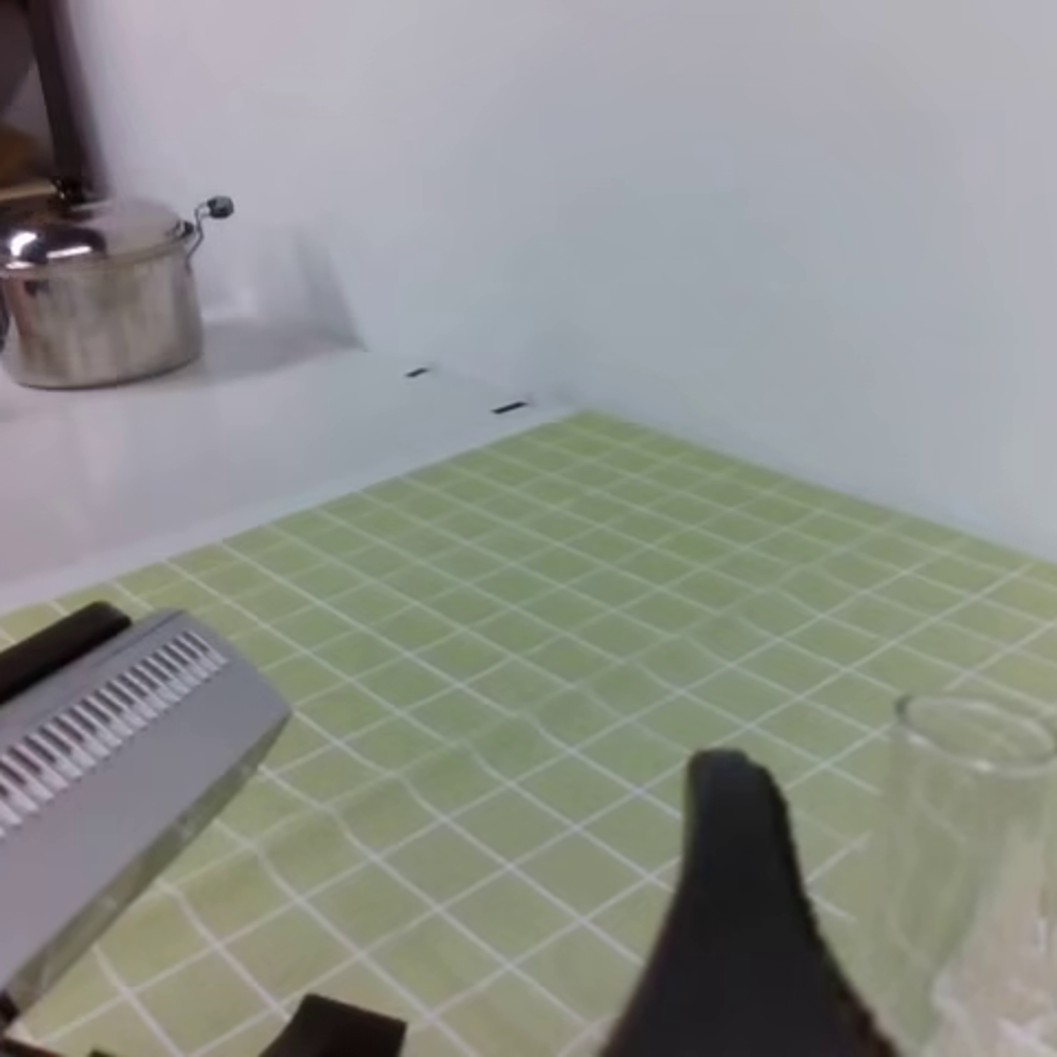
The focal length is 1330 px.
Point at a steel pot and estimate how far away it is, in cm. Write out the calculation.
Location: (86, 280)
Edge pixels: (93, 203), (95, 386)
Span in the image = √((95 − 93)² + (386 − 203)²) = 183 px
Actual span ≈ 17.5 cm
Depth = focal length × actual span ÷ span in the image = 1330 × 17.5 ÷ 183 = 127.2 cm
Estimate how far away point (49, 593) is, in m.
0.87
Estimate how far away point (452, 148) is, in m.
1.17
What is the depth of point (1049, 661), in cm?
72.6
